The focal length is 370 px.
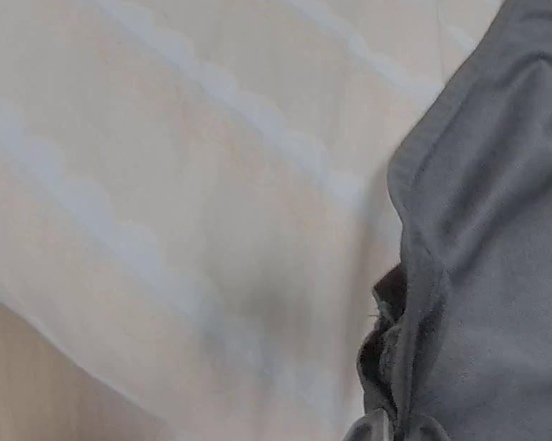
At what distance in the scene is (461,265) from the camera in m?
0.15

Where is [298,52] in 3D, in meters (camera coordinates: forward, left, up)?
(0.185, -0.008, 0.087)

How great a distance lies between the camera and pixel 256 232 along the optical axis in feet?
0.50

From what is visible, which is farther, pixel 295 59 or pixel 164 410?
pixel 295 59

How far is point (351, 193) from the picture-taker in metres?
0.16

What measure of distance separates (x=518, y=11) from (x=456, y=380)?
0.904 ft

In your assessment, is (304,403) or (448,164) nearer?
(304,403)

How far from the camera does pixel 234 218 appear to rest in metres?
0.15

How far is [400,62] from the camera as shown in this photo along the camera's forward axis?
0.640 feet

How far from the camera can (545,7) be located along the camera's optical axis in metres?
0.23

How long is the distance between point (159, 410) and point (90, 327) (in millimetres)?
44

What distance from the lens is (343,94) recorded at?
0.593ft

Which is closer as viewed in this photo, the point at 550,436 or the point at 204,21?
the point at 550,436

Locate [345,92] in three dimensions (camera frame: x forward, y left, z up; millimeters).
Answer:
(181, -33, 66)

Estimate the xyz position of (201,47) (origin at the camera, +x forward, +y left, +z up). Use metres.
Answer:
(0.177, 0.040, 0.083)

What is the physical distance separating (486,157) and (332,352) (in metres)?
0.13

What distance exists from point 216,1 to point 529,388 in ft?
0.82

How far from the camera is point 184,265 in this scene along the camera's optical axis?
145 millimetres

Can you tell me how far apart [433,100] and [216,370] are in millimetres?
173

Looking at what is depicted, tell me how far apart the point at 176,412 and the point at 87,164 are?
0.349ft

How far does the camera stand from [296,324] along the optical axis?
0.14 meters
